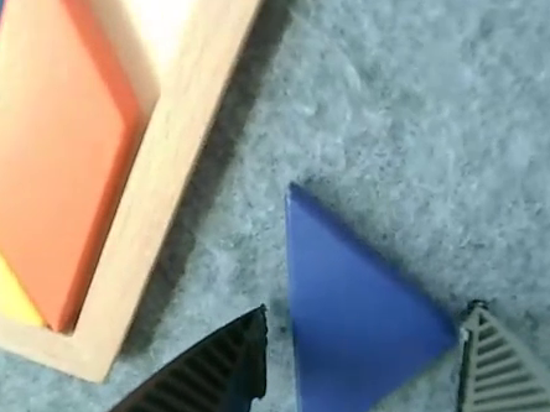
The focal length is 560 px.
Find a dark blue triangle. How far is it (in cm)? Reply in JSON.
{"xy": [354, 319], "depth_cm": 11.7}
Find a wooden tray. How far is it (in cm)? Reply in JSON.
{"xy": [188, 139], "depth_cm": 10.2}
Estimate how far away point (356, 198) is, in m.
0.113
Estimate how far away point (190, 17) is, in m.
0.096
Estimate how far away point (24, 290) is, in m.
0.114
